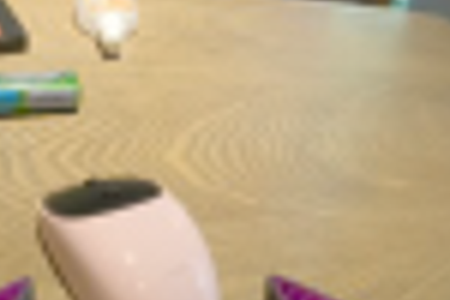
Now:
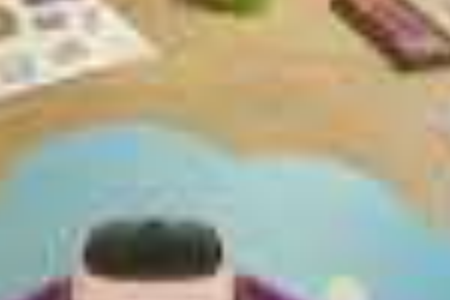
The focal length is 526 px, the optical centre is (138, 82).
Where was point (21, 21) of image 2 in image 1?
out of view
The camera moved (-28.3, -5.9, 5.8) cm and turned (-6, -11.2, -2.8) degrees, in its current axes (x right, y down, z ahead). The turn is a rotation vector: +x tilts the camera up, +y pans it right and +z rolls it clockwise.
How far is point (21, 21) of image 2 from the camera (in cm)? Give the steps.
Same point in image 1: out of view, so can't triangulate
Estimated depth ≈ 41.9 cm
